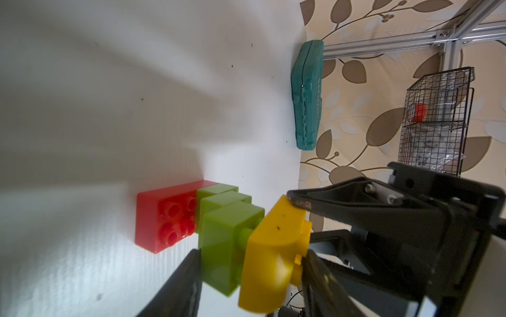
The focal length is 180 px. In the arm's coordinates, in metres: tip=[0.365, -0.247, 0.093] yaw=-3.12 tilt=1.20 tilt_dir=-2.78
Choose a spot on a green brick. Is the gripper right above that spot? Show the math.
Green brick: at (227, 233)
Spot straight below the gripper: (180, 236)
Error right in the image ≈ -0.016 m (measured in the arm's xy plane; from this camera angle, the point appears right of the landing spot)
Error up in the image ≈ 0.020 m
Image right, in the arm's axes = (cos(yaw), sin(yaw)) = (cos(-3.12), sin(-3.12)) = (-1.000, -0.022)
Image up, in the arm's axes = (-sin(yaw), cos(yaw)) = (0.022, -1.000)
Move = error right × image right + error up × image up = -0.016 × (-1.000, -0.022) + 0.020 × (0.022, -1.000) = (0.016, -0.020) m
New position = tip + move = (0.365, -0.247) + (0.016, -0.020) = (0.381, -0.267) m
Distance to move = √(0.016² + (-0.020)²) = 0.026 m
Lined up (within 0.02 m)? 0.026 ≥ 0.02, so no
